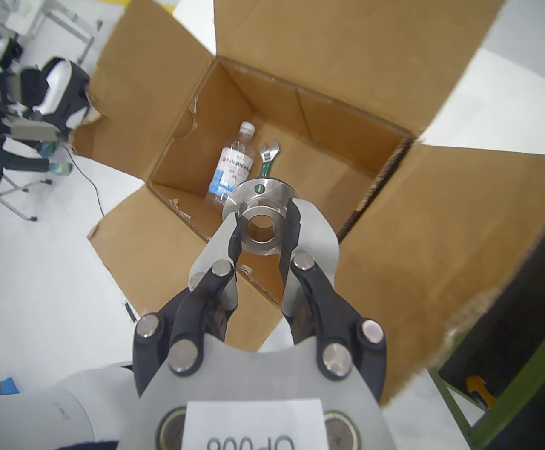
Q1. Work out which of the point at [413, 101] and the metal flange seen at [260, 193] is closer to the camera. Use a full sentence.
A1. Weighing the point at [413, 101] against the metal flange seen at [260, 193] for camera distance, the nearer is the metal flange seen at [260, 193].

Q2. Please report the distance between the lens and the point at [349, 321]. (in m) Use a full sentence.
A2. In this image, the depth of the point at [349, 321] is roughly 0.07m.

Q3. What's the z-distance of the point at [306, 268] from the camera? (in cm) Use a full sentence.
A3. In camera coordinates, the point at [306, 268] has a depth of 8cm.

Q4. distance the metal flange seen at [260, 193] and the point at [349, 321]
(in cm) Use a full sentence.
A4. The distance of the metal flange seen at [260, 193] from the point at [349, 321] is about 9cm.

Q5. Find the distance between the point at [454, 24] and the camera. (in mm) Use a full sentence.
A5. Seen from the camera, the point at [454, 24] lies at a depth of 132mm.

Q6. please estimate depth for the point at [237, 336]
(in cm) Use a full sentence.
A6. Measured from the camera, the point at [237, 336] is 23cm away.

